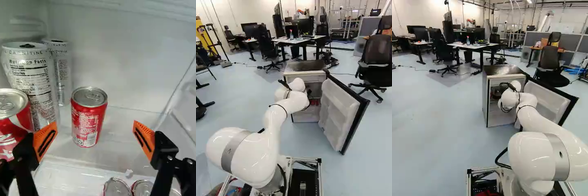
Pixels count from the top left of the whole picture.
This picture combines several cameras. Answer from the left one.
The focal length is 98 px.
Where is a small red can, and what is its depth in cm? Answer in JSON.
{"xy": [90, 118], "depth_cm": 13.9}
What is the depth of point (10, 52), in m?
0.11
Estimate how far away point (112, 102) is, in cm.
31.2
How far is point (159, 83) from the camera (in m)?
0.27
